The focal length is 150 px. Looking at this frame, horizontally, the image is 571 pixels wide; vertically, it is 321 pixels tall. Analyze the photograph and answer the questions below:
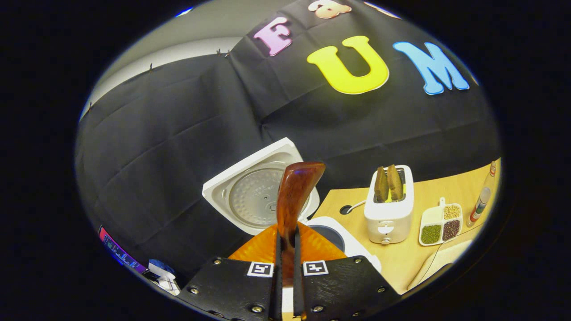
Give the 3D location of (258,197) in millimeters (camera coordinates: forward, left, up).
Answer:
(311, 62, -87)

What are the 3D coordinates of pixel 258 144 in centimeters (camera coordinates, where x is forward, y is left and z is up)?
(93.6, 18.4, 14.1)

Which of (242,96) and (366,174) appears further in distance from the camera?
(242,96)

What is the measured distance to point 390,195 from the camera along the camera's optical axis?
27.7 cm

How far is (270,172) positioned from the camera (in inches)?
11.47

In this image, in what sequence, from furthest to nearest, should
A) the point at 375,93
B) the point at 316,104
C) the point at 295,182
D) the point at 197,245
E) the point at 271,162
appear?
the point at 197,245 > the point at 316,104 > the point at 375,93 > the point at 271,162 > the point at 295,182

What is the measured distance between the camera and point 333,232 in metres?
0.282

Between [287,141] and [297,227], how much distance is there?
7.96 inches

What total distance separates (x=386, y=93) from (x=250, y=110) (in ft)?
2.526

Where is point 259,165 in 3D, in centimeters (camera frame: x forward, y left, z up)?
(27.9, 5.3, -0.5)

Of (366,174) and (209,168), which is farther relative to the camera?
(209,168)

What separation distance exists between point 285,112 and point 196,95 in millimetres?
628

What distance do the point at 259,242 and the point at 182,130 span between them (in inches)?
35.10

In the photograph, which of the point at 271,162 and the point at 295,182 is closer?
the point at 295,182

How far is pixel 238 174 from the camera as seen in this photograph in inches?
10.82

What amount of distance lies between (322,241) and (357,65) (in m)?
0.665

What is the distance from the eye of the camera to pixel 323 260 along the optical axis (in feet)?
0.242

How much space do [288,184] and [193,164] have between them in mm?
859

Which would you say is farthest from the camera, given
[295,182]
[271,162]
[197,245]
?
[197,245]

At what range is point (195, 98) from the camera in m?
0.711

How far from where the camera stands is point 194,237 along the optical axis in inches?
28.14

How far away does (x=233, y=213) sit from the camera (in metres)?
0.307

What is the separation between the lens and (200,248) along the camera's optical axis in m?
0.696
